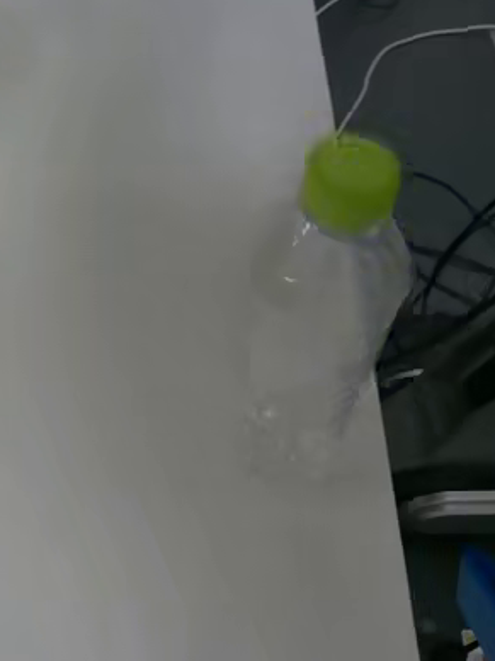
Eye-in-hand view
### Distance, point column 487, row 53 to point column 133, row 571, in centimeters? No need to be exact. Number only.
198

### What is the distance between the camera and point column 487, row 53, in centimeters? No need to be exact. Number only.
195

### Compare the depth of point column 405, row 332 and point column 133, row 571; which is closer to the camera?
point column 133, row 571

